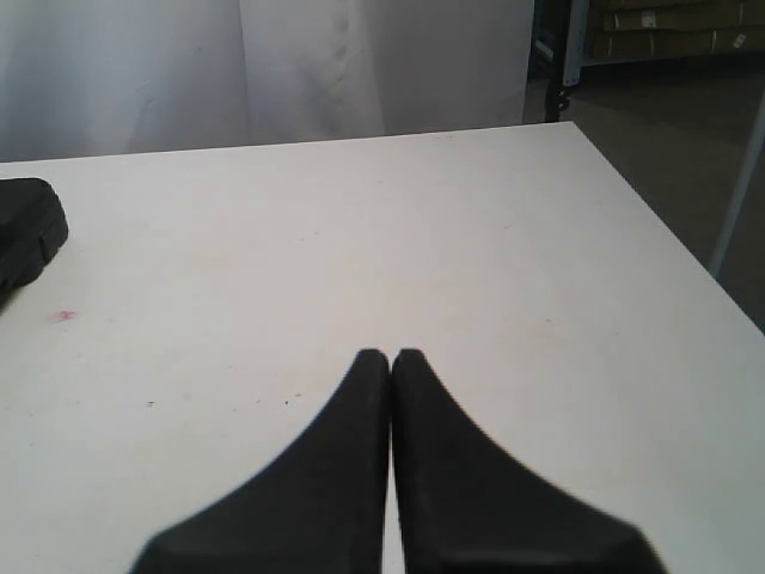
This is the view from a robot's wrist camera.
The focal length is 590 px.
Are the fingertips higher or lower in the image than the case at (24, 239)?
lower
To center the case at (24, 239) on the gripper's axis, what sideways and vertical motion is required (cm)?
27.0 to the left and 6.9 down
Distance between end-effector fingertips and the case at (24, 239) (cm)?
43.6
